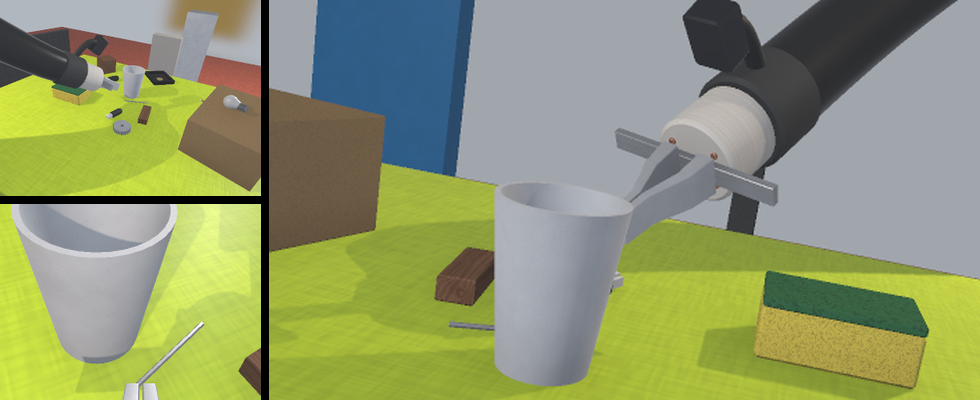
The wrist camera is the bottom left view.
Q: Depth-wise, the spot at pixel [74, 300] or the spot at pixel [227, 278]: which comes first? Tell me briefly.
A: The spot at pixel [74, 300].
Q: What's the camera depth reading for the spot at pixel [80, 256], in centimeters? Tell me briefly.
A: Approximately 12.2cm.
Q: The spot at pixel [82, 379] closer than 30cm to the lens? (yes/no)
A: Yes.
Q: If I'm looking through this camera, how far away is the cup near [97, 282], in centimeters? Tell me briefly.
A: Around 13.4cm.
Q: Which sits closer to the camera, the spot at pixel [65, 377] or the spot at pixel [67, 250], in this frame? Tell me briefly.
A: Should be the spot at pixel [67, 250].
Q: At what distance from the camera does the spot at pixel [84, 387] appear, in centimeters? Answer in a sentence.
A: That's 19.0cm.
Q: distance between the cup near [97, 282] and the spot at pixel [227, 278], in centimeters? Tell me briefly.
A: Around 14.7cm, point to point.
